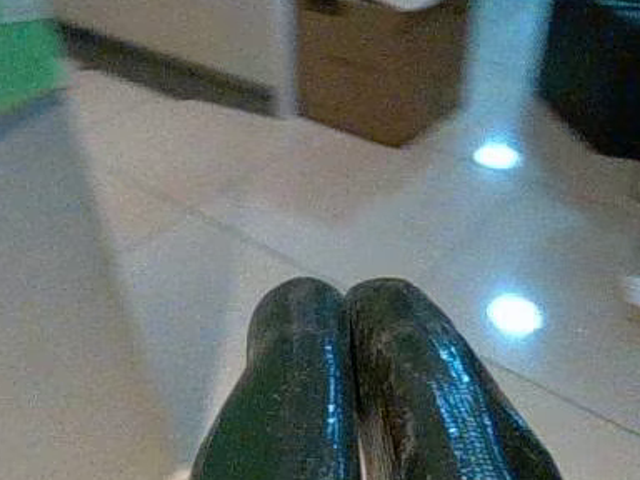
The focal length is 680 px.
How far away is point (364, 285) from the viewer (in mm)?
94

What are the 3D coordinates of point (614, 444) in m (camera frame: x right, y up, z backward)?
(0.377, -0.263, -0.864)

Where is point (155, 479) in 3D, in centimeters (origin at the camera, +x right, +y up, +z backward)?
(-19.8, -28.9, -79.1)

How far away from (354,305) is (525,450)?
0.033 metres

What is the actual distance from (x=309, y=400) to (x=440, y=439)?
0.044 feet

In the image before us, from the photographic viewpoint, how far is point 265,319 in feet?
0.287

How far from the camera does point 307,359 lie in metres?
0.074

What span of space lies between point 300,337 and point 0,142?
484mm

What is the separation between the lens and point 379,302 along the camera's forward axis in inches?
3.42

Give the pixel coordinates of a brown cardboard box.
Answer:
(387, 17)

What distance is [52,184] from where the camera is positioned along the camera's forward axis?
53.9cm

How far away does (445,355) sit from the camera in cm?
7.4

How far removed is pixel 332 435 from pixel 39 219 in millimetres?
531

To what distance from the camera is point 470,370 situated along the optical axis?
73 mm

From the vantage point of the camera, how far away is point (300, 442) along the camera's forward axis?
0.202 ft
